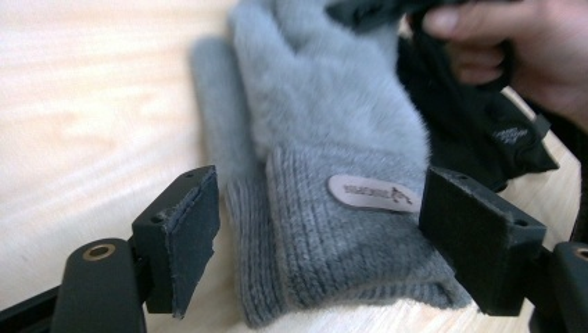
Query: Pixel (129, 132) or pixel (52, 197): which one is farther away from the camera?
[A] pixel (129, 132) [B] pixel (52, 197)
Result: A
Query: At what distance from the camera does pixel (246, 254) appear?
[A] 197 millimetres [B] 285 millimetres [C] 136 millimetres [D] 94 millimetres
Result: C
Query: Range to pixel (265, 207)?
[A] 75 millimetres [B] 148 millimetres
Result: B
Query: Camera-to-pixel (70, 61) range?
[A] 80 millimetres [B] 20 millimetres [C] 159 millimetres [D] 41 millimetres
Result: C
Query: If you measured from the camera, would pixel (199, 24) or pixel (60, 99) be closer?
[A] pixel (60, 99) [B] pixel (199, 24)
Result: A
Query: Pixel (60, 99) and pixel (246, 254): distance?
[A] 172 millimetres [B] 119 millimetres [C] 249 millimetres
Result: B
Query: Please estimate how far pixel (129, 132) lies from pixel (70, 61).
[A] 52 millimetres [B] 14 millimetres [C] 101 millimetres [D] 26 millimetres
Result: A
